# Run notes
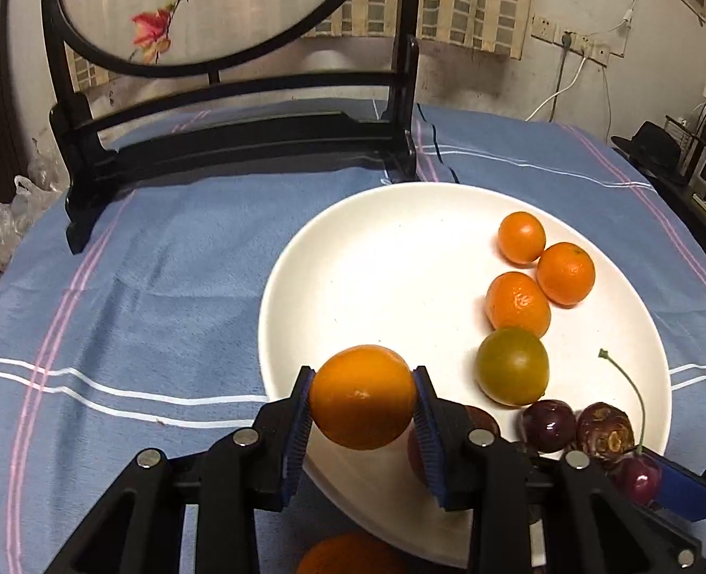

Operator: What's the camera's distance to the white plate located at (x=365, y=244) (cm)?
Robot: 21.7
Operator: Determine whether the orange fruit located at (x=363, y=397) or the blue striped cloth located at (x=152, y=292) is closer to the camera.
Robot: orange fruit
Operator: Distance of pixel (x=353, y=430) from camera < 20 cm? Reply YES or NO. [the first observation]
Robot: YES
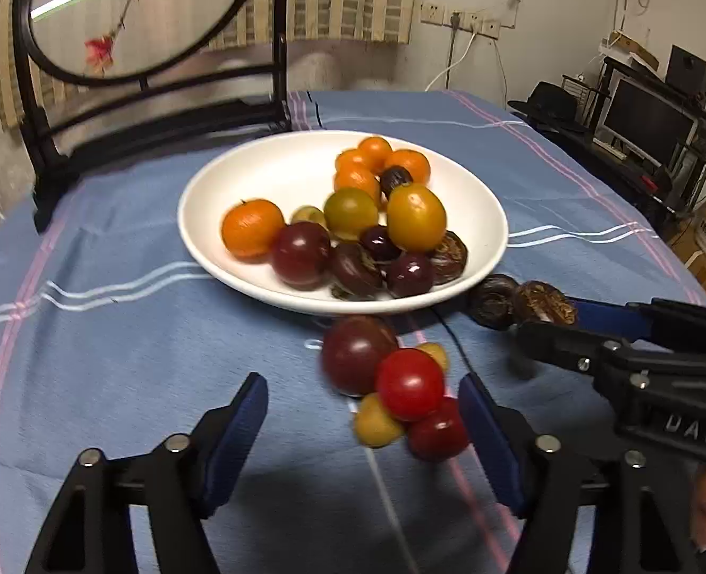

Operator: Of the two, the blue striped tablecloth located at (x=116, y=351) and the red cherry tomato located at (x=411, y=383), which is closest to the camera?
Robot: red cherry tomato
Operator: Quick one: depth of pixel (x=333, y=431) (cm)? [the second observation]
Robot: 14.9
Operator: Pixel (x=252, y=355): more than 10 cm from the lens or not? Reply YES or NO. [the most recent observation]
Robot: YES
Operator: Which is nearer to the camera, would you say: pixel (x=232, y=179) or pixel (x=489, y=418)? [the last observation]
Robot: pixel (x=489, y=418)
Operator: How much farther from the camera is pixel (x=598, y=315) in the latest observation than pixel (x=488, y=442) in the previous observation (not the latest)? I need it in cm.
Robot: 6.6
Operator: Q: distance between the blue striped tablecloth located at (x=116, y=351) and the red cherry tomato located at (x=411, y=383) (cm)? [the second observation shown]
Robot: 18.0
